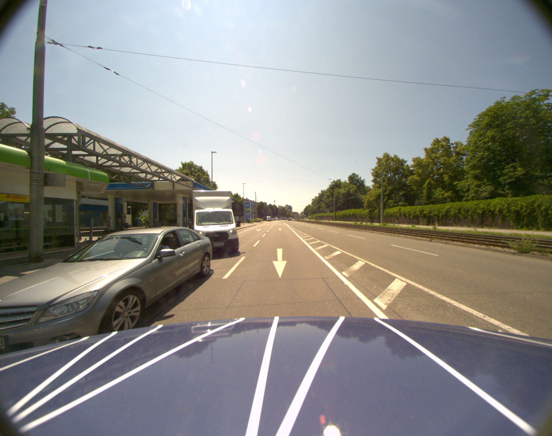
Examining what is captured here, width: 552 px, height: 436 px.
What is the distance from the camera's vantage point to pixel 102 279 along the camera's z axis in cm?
270

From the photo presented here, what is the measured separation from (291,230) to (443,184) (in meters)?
31.6

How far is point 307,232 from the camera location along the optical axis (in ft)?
66.6

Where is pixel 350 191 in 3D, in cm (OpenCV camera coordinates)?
(2528, -998, 6657)

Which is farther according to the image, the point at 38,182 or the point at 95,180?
the point at 95,180

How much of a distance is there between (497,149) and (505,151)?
1.87m

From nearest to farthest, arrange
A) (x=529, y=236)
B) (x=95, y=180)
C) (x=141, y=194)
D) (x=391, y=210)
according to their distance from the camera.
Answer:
(x=95, y=180)
(x=529, y=236)
(x=141, y=194)
(x=391, y=210)

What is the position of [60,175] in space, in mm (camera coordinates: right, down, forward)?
(-8570, -1769, 7667)

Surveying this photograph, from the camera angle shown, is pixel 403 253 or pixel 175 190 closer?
pixel 403 253

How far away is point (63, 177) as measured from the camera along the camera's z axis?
7.77 m

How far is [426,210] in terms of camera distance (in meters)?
27.6

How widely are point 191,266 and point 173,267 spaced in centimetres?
65

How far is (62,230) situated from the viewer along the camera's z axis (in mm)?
12682

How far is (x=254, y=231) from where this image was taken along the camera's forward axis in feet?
80.8

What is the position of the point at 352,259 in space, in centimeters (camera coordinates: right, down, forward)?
(293, 150, 748)

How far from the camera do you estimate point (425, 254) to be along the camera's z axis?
27.6ft

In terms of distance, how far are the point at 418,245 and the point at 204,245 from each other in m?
11.3

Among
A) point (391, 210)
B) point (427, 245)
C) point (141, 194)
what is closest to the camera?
point (427, 245)

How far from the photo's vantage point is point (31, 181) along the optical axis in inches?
302

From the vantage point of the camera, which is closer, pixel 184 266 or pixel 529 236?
pixel 184 266

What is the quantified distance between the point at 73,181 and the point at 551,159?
3577 centimetres

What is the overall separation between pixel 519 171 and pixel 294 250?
24803 mm

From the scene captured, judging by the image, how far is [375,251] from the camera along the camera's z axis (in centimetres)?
894
